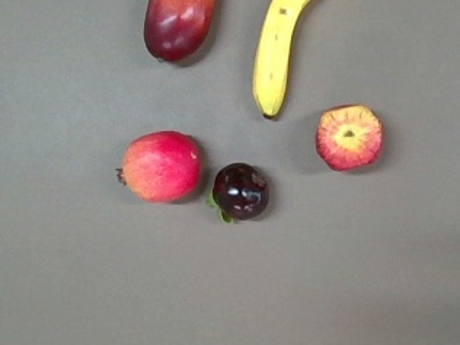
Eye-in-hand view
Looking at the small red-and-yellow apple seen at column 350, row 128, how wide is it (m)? About 0.065 m.
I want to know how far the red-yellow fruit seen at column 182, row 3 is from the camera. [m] I'd estimate 0.562 m.
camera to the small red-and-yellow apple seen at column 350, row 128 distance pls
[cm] About 56.0 cm.
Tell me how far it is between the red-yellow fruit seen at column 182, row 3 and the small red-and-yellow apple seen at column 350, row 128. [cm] Approximately 20.9 cm.
